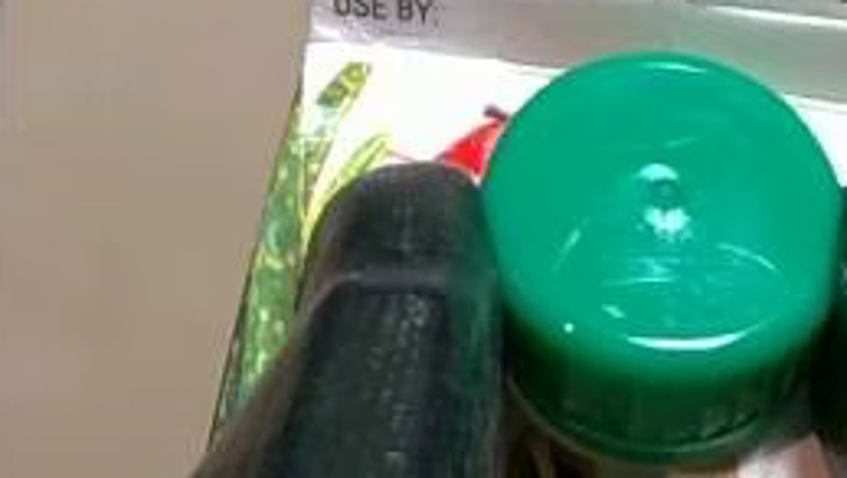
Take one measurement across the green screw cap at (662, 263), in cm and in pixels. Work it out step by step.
Actual size ≈ 3.1 cm
Opposite edges: (662, 54), (662, 463)
Size in pixels = 463 − 54 = 409 px
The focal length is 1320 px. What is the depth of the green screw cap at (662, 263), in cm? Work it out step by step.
Distance = focal length × actual size / size in pixels = 1320 × 3.1 / 409 = 10.0 cm
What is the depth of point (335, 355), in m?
0.071
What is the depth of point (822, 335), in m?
0.095
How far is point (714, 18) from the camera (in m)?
0.119
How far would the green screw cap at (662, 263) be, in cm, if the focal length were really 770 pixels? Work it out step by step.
Distance = focal length × actual size / size in pixels = 770 × 3.1 / 409 = 5.8 cm
